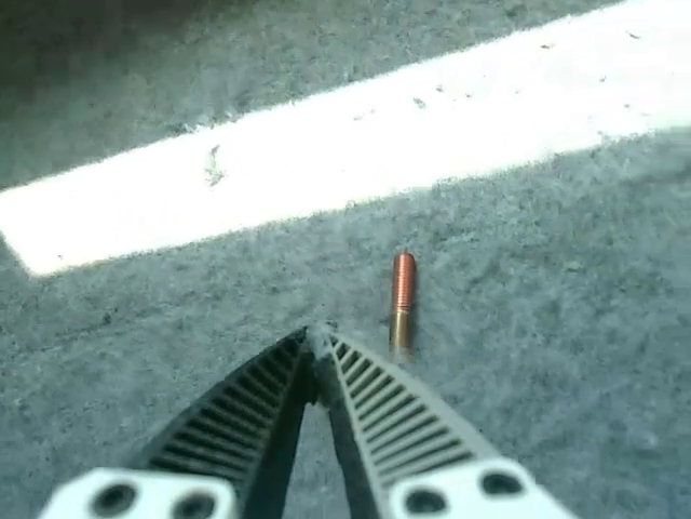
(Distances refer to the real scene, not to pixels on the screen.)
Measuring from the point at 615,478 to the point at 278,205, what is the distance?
0.194 meters

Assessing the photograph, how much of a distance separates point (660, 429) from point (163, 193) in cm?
26.4

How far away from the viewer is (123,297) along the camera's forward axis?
260mm

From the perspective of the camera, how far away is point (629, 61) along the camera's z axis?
244 millimetres

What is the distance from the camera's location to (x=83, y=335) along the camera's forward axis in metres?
0.258

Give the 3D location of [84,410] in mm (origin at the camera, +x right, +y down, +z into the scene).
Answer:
(-130, 75, 245)

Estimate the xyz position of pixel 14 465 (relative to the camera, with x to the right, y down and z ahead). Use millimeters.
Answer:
(-166, 103, 244)

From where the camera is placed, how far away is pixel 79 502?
0.067m

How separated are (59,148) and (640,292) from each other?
331 millimetres

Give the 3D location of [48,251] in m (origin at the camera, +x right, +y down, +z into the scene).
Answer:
(-0.171, -0.005, 0.281)

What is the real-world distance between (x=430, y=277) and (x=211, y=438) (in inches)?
6.25

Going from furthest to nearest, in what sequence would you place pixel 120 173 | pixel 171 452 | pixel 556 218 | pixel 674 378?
pixel 120 173 > pixel 556 218 > pixel 674 378 > pixel 171 452

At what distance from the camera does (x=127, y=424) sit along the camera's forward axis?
0.779 feet

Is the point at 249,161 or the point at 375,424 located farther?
the point at 249,161

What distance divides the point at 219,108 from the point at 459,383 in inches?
8.07

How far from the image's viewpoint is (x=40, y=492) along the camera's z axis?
236 mm

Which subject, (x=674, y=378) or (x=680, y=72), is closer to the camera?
(x=674, y=378)

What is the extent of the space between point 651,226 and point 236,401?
0.202 metres

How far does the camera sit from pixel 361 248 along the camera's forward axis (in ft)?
0.791

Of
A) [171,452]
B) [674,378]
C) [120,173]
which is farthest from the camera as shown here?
[120,173]

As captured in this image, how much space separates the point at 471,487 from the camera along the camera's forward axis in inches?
2.83

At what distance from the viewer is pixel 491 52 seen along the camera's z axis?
264 millimetres

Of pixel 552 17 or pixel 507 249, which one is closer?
pixel 507 249
